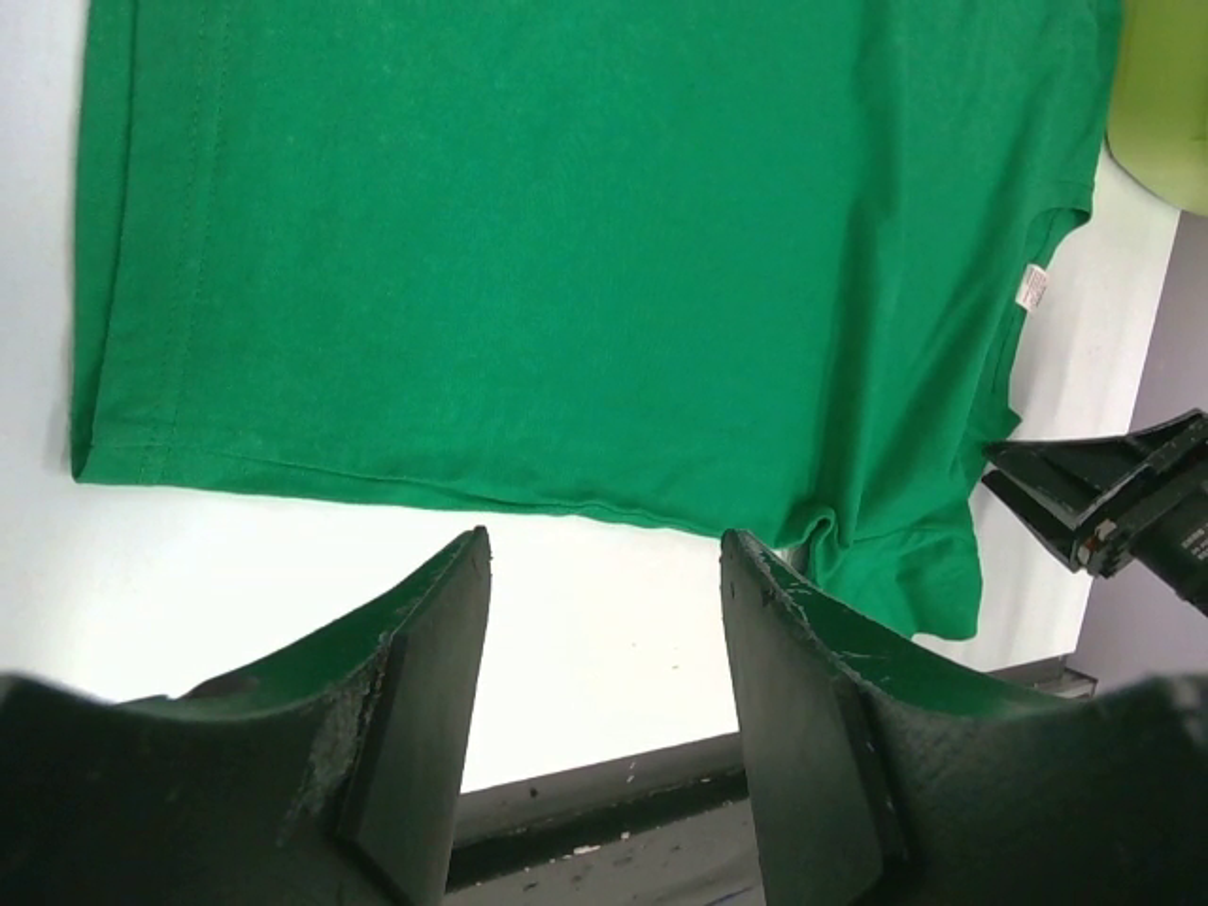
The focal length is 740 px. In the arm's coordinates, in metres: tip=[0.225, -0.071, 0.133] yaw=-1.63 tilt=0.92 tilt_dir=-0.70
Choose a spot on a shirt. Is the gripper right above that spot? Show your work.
Shirt: at (569, 246)
Spot straight below the gripper: (376, 457)
Gap right in the picture ≈ 0.081 m
Gap up in the picture ≈ 0.071 m
Picture right, in the arm's axes = (cos(yaw), sin(yaw)) = (cos(-1.63), sin(-1.63)) = (-0.059, -0.998)
Picture up, in the arm's axes = (-sin(yaw), cos(yaw)) = (0.998, -0.059)
Move = gap right × picture right + gap up × picture up = 0.081 × (-0.059, -0.998) + 0.071 × (0.998, -0.059) = (0.066, -0.085) m
New position = tip + move = (0.225, -0.071) + (0.066, -0.085) = (0.291, -0.156) m
Distance to move = √(0.066² + (-0.085)²) = 0.108 m
Lined up (within 0.02 m)? 0.108 ≥ 0.02, so no
